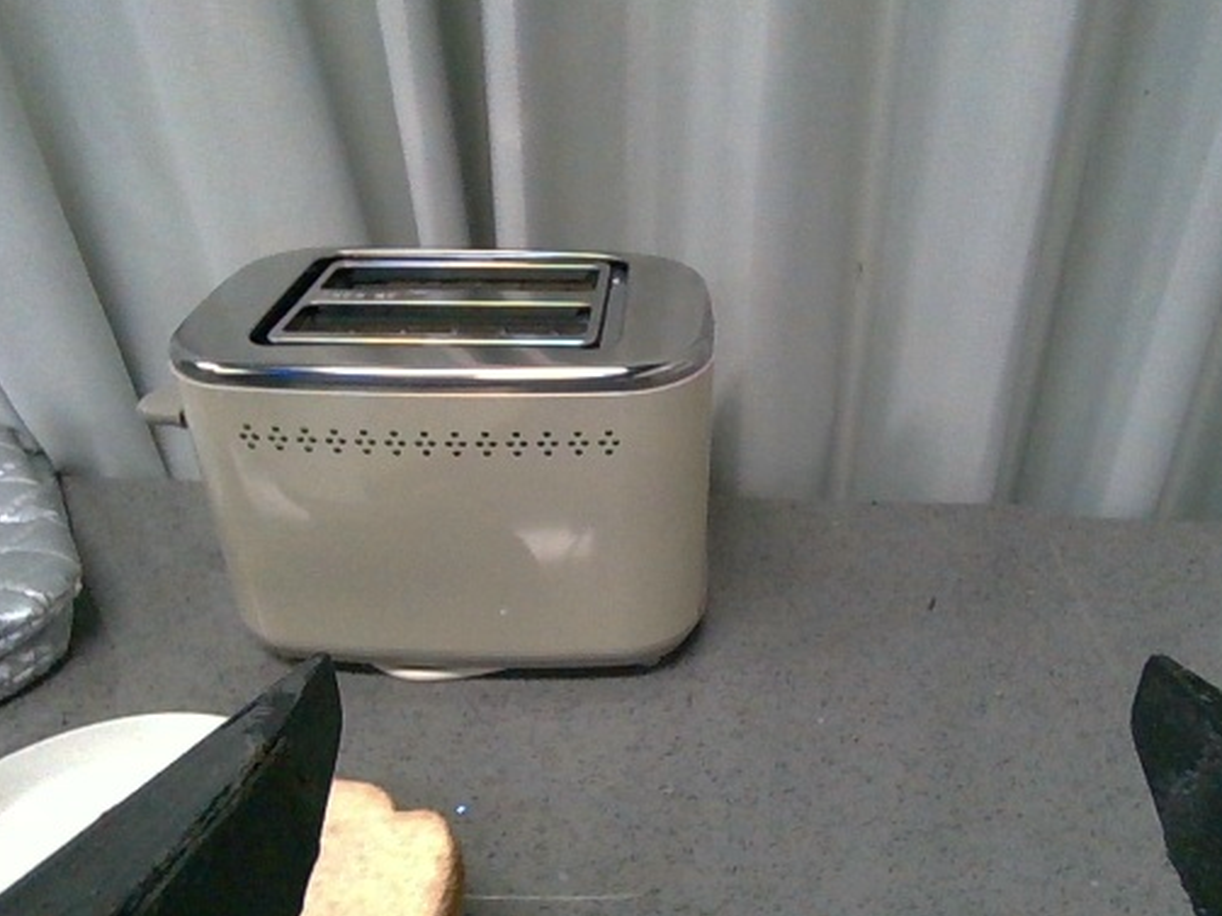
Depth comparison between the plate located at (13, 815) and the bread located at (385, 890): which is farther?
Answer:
Probably the plate.
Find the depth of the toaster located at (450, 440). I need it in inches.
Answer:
I'd estimate 16.6 inches.
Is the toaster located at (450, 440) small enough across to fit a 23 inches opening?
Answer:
yes
